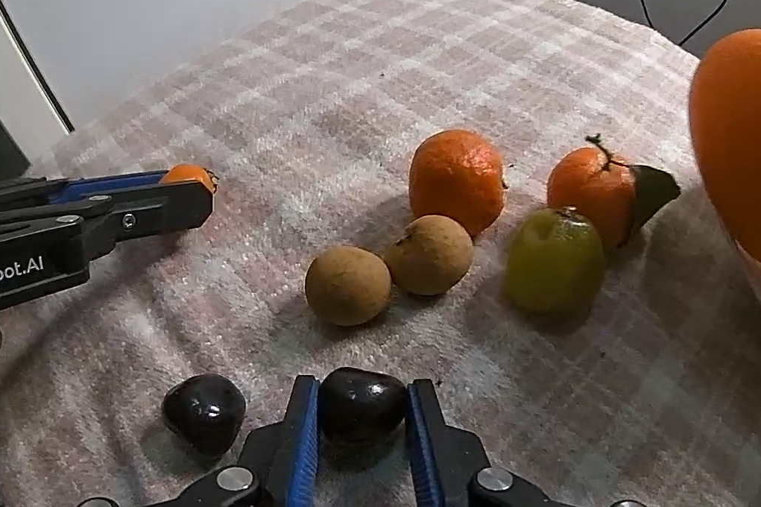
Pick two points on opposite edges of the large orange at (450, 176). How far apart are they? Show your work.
Real size ≈ 3.4 cm
Edges: (411, 163), (504, 194)
Size in the image = sqrt((504 - 411)^2 + (194 - 163)^2) = 98 px
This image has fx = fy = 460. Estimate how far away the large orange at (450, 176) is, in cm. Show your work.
Distance = focal length * real size / size in the image = 460 * 3.4 / 98 = 16.0 cm
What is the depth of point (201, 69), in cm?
28.1
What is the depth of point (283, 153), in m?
0.21
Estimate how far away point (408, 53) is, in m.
0.25
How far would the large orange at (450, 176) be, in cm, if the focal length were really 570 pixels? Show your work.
Distance = focal length * real size / size in the image = 570 * 3.4 / 98 = 19.8 cm
